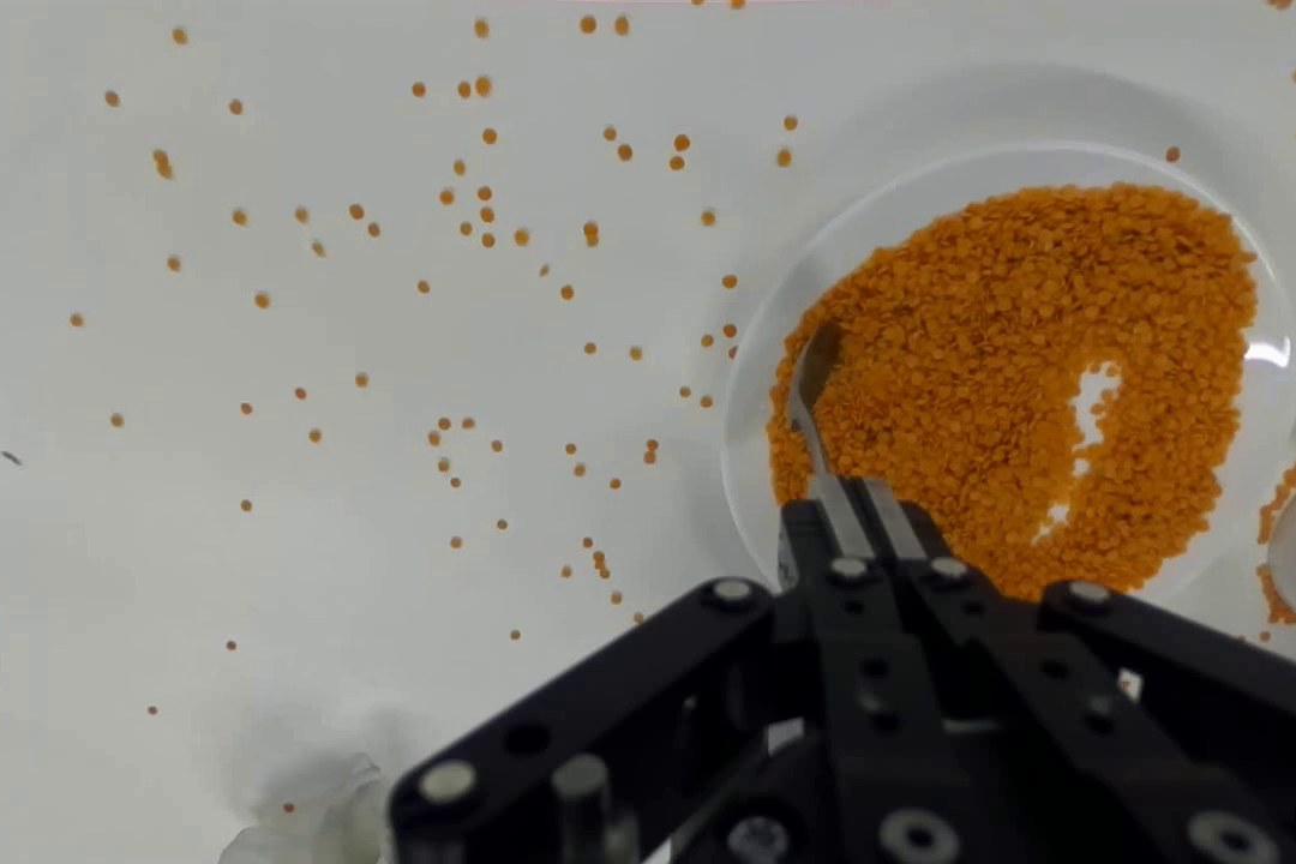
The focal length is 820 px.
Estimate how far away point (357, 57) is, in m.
0.247
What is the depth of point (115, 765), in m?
0.361
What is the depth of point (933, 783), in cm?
7.7
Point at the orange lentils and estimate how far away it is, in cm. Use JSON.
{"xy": [989, 301], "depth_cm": 26.4}
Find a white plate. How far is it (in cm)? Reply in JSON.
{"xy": [1269, 402], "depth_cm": 27.0}
